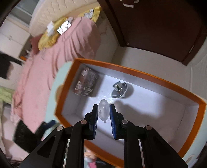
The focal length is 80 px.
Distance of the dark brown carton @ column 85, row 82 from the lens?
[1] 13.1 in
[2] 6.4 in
2
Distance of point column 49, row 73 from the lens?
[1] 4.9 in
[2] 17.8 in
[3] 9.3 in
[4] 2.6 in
2
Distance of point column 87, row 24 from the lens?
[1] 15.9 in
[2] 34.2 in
1
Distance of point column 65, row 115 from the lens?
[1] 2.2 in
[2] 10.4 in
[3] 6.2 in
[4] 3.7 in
3
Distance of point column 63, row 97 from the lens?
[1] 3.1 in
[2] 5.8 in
2
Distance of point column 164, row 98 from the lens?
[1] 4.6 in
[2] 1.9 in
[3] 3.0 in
1
